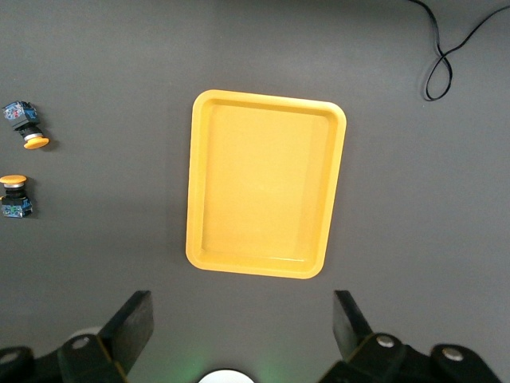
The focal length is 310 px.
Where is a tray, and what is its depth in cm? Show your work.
Position in the image: (263, 191)
Edges: (252, 274), (271, 96)
Apparent span = sqrt((271 - 252)^2 + (274 - 96)^2) = 179 px
Actual span: about 33.3 cm
Depth = focal length * actual span / apparent span = 310 * 33.3 / 179 = 57.7 cm
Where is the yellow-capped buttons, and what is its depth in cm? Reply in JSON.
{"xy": [14, 195], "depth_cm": 57.1}
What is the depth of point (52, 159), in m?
0.580
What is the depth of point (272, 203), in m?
0.590
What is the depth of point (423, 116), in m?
0.549
